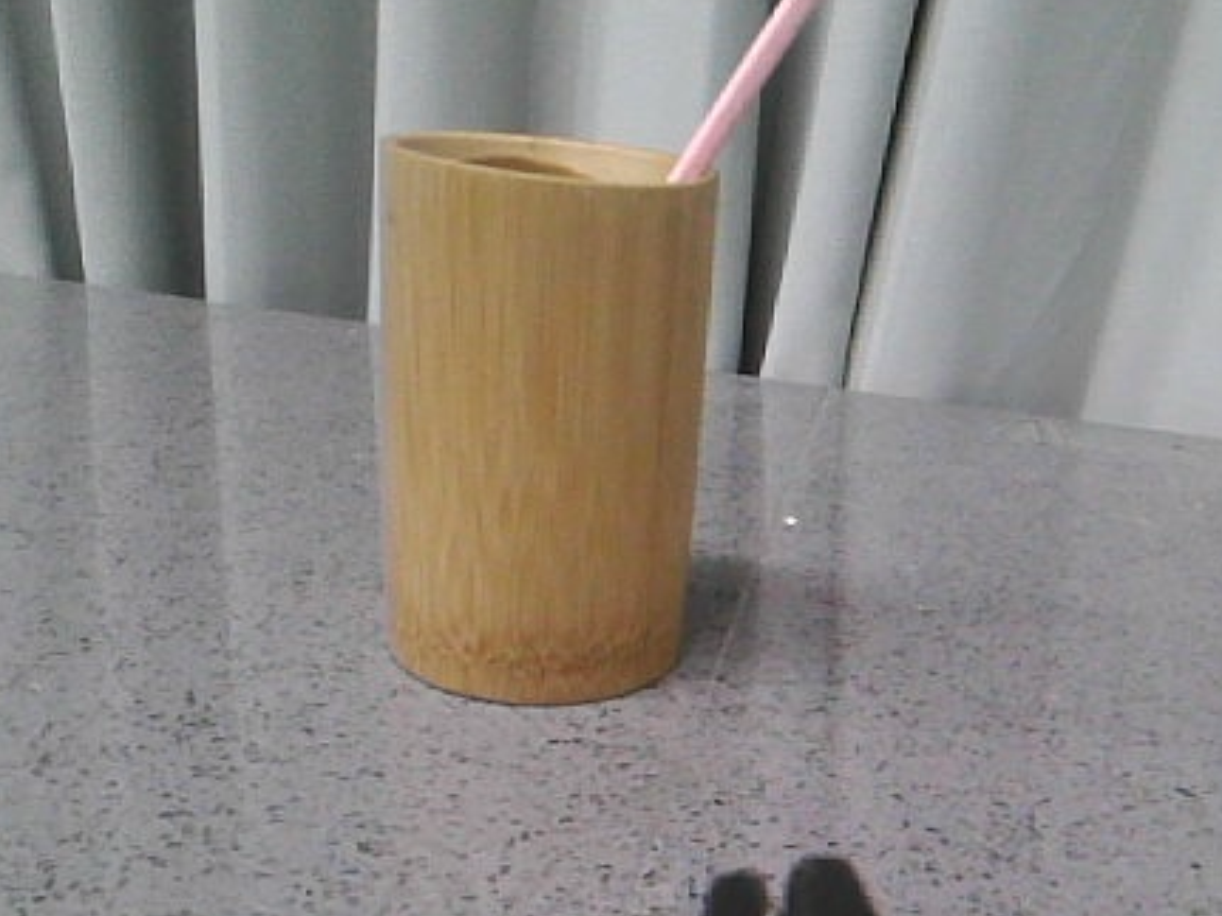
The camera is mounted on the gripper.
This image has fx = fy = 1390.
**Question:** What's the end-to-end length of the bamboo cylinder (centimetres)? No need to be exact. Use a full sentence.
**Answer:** The longest side of the bamboo cylinder is approximately 15 centimeters.

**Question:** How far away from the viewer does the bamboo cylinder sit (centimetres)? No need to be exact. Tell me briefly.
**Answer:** The bamboo cylinder is at a depth of 31 centimeters.

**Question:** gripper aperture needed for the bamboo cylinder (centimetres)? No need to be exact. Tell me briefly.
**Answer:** For the bamboo cylinder, the width is 8 centimeters.

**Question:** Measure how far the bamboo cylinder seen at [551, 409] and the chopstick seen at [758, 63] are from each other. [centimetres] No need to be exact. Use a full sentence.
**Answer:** The distance separating the bamboo cylinder and the chopstick is roughly 10 centimeters.

